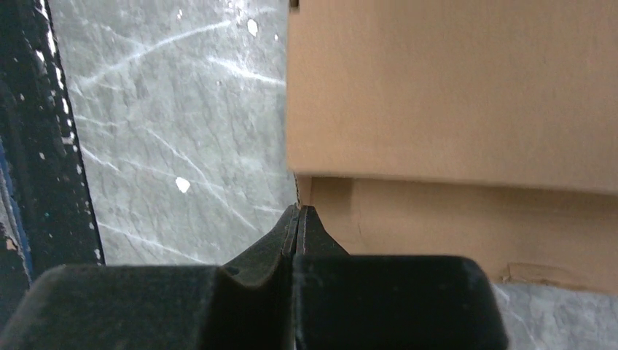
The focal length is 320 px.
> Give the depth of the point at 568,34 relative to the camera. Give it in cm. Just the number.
10.4
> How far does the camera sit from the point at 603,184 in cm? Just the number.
10.8
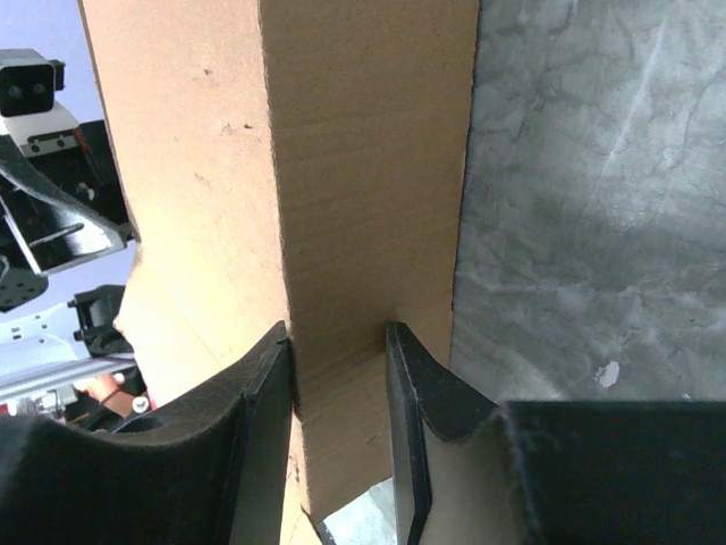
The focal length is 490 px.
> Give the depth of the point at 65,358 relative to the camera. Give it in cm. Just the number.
60.4
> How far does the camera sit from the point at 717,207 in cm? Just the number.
8.8
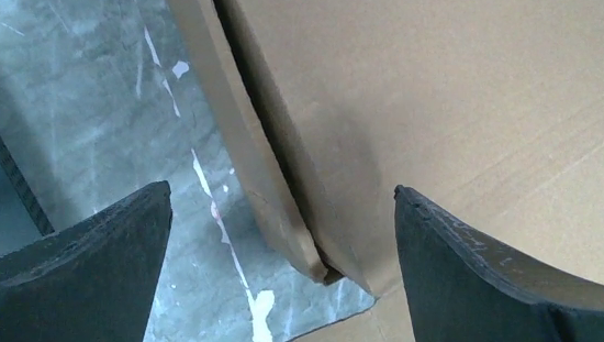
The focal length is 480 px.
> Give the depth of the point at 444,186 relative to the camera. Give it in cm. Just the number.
17.4
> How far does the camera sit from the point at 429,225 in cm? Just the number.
11.0
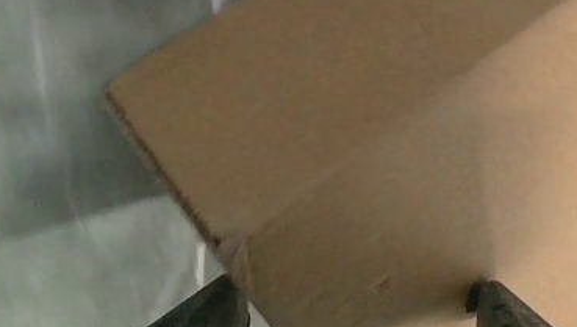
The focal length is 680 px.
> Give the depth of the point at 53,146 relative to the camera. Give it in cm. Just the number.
15.0
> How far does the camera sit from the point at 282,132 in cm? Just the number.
11.8
